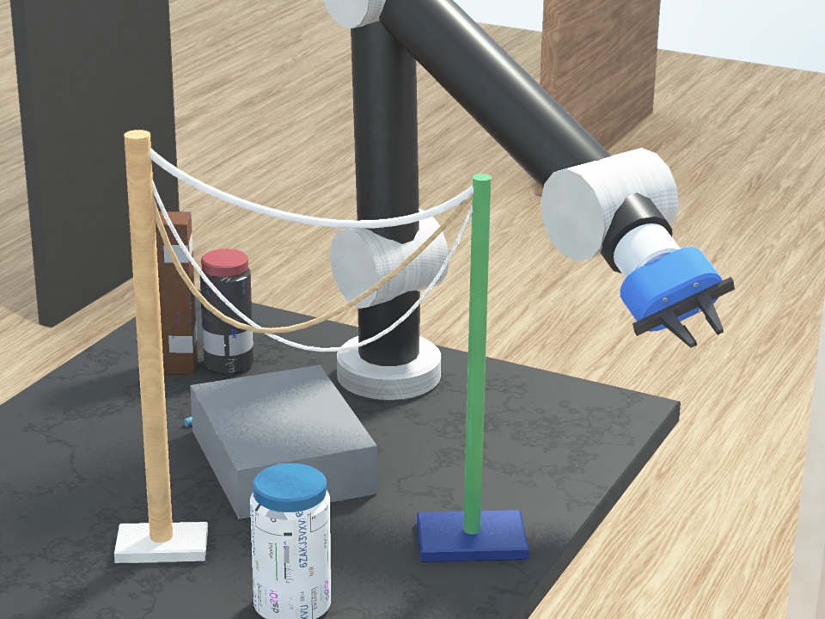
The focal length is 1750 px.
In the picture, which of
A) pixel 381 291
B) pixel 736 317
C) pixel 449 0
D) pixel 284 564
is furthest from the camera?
pixel 736 317

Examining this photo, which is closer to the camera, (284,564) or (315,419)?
(284,564)

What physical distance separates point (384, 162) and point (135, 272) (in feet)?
1.416

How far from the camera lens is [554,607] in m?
3.243

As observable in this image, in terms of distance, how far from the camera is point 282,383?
2.011 metres

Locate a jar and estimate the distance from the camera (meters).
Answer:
(219, 335), 2.134 meters

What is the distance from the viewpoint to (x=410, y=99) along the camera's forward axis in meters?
1.990

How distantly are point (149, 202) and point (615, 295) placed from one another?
2966mm

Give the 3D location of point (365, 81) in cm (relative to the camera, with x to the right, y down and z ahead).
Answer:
(-5.3, -25.8, 197.5)

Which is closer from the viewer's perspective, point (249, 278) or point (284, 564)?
point (284, 564)

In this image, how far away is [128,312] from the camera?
14.367 feet

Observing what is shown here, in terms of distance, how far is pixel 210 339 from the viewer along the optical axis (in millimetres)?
2141

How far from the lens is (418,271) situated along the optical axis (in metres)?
2.061

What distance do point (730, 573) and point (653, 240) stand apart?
175.0 cm

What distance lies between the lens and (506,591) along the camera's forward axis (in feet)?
5.721

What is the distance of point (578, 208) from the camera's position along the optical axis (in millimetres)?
1785

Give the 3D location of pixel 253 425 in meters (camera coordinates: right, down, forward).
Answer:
(-0.175, 0.128, 1.920)

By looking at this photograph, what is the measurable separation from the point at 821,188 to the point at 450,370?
3.269 m
